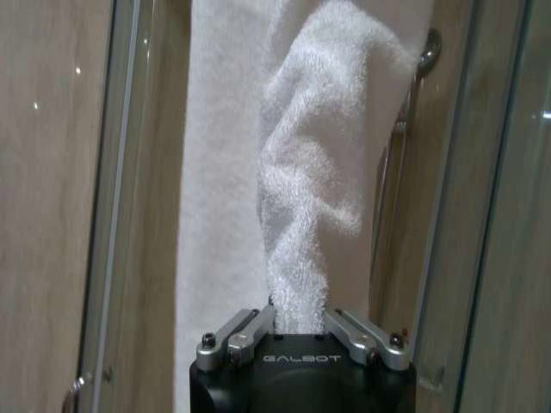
depth of point (86, 164) (mm) ... 496
depth of point (87, 155) (mm) ... 498
depth of point (67, 58) (mm) ... 467
depth of point (106, 172) (mm) ... 360
depth of point (40, 250) (mm) ... 485
depth of point (8, 142) (mm) ... 473
point (24, 359) depth (mm) ... 508
